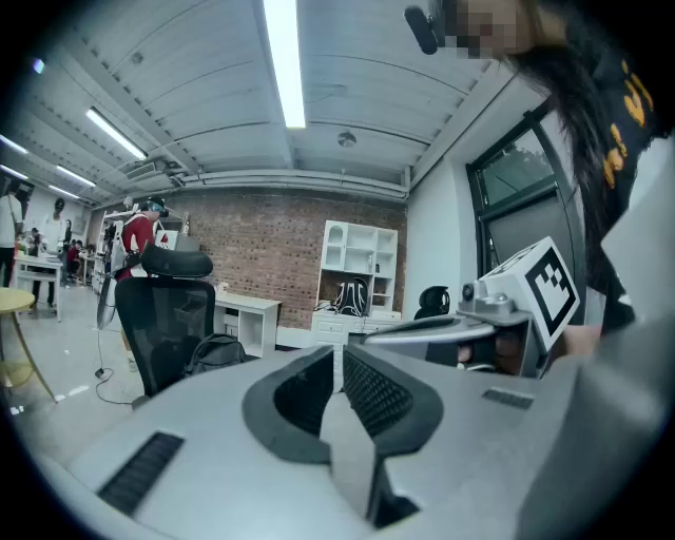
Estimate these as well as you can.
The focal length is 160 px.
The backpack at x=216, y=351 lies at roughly 23.8 inches from the camera.
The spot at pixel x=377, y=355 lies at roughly 3.3 inches from the camera.
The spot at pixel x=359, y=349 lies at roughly 3.5 inches from the camera.
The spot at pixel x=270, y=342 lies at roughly 72.5 inches from the camera.
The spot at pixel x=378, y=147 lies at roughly 68.4 inches from the camera.
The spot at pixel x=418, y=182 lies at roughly 81.4 inches from the camera.
